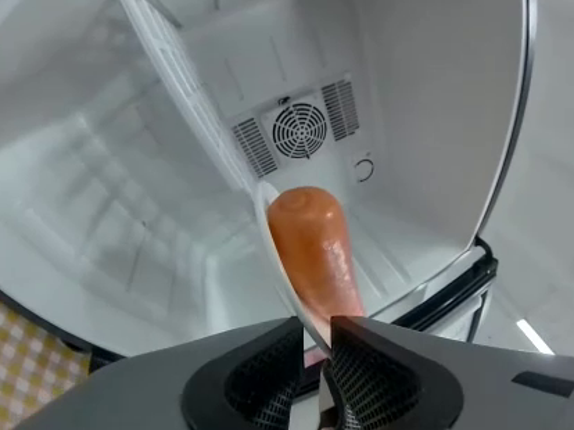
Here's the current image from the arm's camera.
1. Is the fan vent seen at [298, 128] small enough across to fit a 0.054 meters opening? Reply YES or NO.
NO
